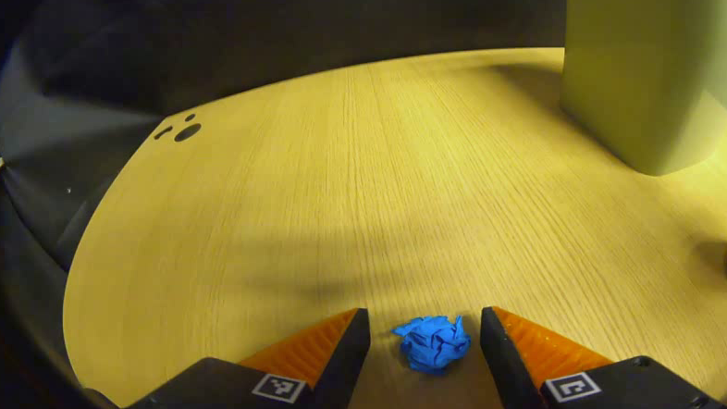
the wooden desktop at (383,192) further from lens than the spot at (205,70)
no

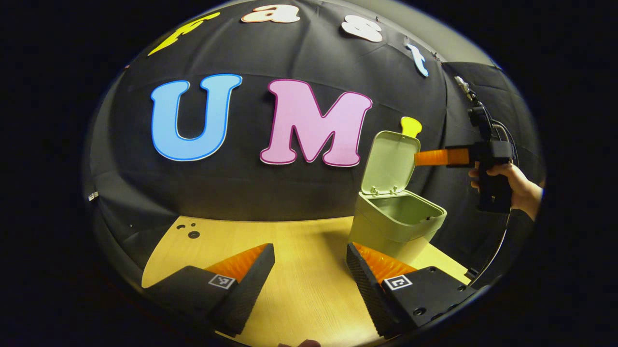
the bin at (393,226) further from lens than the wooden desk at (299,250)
no

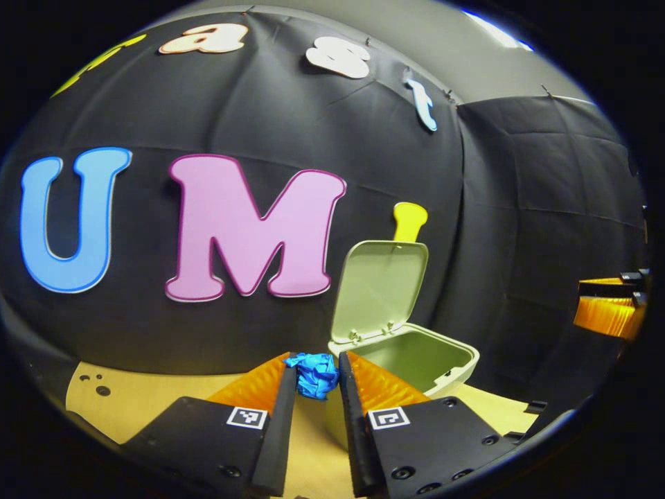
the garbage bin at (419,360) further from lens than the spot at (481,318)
no

